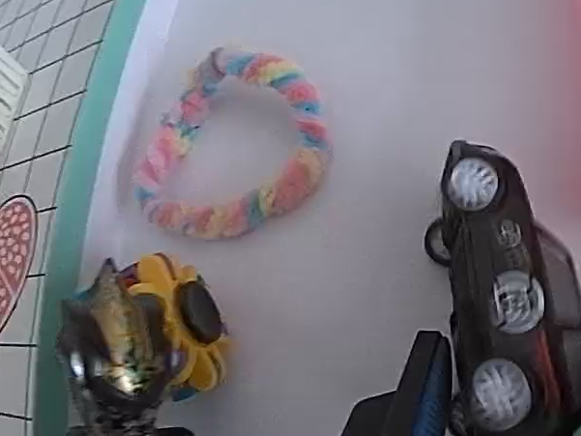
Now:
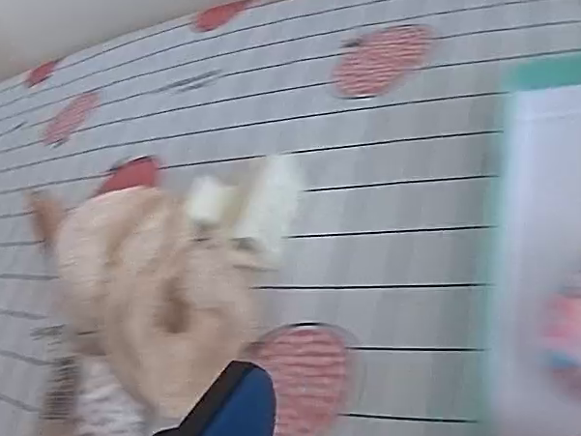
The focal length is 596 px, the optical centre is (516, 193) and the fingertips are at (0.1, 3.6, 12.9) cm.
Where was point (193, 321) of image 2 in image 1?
out of view
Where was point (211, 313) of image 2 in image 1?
out of view
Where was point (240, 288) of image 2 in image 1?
out of view
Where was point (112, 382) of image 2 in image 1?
out of view
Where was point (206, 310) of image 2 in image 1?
out of view
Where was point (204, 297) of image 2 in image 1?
out of view
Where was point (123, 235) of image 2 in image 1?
out of view
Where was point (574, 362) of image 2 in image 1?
[150, 196]
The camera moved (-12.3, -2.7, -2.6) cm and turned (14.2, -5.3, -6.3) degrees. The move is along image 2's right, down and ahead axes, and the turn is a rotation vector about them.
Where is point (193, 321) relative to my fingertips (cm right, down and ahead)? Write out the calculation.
Same point in image 1: out of view, so can't triangulate
Depth ≈ 23.1 cm
Right of the camera ≈ -14.3 cm
Down from the camera ≈ 5.6 cm
Offset = (right, down, depth) - fingertips = (-14.3, 5.6, 23.1) - (0.1, 3.6, 12.9) = (-14.4, 2.0, 10.2) cm
Would closing now pinch that exact spot? no
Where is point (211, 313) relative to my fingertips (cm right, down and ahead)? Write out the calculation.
Same point in image 1: out of view, so can't triangulate
Depth ≈ 23.0 cm
Right of the camera ≈ -13.2 cm
Down from the camera ≈ 5.2 cm
Offset = (right, down, depth) - fingertips = (-13.2, 5.2, 23.0) - (0.1, 3.6, 12.9) = (-13.3, 1.6, 10.1) cm
Would closing now pinch that exact spot? no
